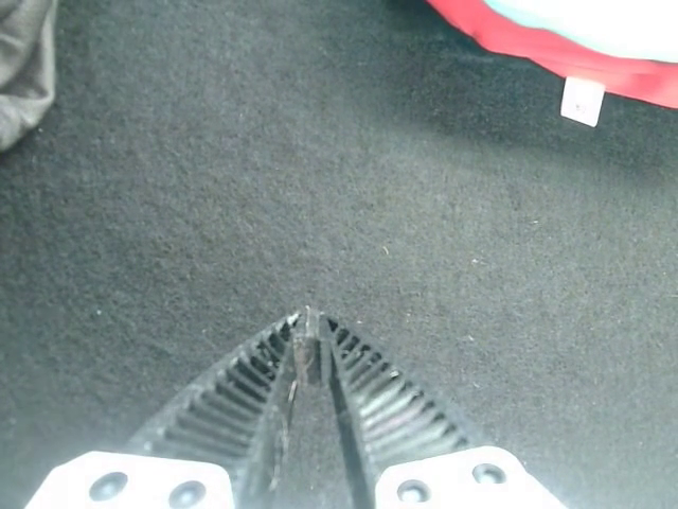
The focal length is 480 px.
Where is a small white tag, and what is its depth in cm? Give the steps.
Pixel: (583, 94)
Edges: (577, 119), (586, 79)
Apparent size = sqrt((586 - 577)^2 + (119 - 79)^2) = 41 px
Actual size ≈ 1.5 cm
Distance from the camera = focal length * actual size / apparent size = 480 * 1.5 / 41 = 17.6 cm
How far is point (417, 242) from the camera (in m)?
0.16
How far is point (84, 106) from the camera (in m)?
0.14
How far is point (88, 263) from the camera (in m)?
0.14
